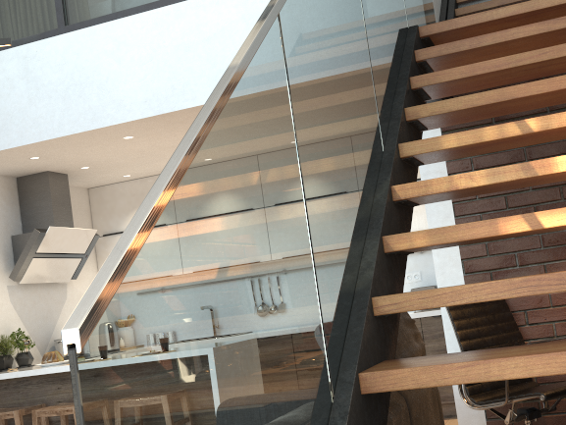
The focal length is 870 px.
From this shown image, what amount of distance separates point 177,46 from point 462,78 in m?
2.63

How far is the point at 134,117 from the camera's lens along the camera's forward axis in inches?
227

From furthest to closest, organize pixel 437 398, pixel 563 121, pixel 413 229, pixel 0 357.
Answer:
1. pixel 413 229
2. pixel 0 357
3. pixel 437 398
4. pixel 563 121

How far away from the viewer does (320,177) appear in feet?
7.28

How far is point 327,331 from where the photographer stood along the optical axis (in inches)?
80.7

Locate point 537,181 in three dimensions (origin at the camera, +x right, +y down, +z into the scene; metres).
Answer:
(0.83, -0.10, 2.85)

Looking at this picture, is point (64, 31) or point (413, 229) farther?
point (413, 229)

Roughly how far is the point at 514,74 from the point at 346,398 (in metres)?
2.06

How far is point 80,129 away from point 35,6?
0.98 metres

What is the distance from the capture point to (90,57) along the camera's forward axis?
5908mm

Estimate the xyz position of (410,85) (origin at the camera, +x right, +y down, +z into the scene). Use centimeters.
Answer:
(53, -52, 361)

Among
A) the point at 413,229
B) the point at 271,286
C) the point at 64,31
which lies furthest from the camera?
the point at 413,229

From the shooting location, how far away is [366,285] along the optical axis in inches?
93.5

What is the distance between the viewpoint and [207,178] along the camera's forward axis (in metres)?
1.52

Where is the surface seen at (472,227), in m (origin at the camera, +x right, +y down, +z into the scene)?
(0.54, 0.04, 2.51)

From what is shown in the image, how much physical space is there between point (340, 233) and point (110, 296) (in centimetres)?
126

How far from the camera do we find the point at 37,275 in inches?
277

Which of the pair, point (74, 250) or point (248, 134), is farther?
point (74, 250)

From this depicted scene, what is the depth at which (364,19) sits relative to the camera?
313 cm

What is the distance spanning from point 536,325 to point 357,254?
2.76 meters

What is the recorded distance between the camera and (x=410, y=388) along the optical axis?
2041 mm

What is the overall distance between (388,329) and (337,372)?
440 mm

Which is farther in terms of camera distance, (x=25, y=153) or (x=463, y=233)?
(x=25, y=153)
